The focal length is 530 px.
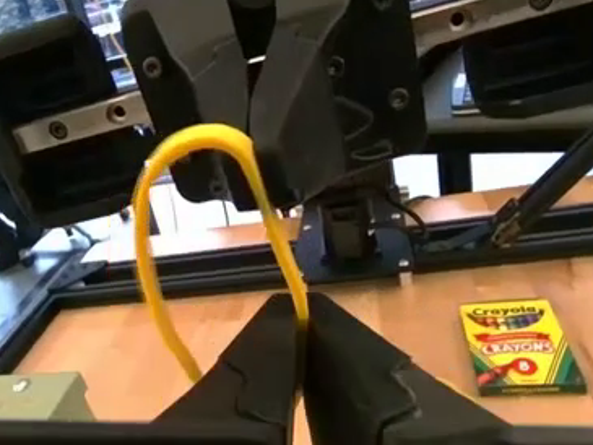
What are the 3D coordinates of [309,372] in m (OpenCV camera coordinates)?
(0.002, 0.026, 0.091)

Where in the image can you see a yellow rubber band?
(208, 205)

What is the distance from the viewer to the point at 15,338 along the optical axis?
563mm

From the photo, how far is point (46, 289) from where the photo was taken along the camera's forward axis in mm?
641

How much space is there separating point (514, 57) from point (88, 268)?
2.013 feet

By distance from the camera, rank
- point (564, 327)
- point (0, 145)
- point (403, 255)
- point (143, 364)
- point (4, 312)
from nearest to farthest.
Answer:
point (0, 145) < point (564, 327) < point (143, 364) < point (403, 255) < point (4, 312)

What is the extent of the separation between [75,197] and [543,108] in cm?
15.1

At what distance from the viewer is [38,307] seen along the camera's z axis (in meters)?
0.61

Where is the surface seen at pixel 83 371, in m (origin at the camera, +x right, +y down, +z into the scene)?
(-0.216, 0.151, 0.512)

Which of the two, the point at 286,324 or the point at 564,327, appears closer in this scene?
the point at 286,324

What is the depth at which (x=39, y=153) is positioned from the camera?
0.552 ft

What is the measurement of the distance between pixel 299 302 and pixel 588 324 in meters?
0.43

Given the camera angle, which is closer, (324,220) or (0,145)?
(0,145)

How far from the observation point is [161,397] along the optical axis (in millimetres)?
460

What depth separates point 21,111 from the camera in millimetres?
162

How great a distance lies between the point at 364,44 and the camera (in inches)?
5.42

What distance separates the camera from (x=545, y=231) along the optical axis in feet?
1.83

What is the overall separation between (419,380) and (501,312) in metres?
0.43
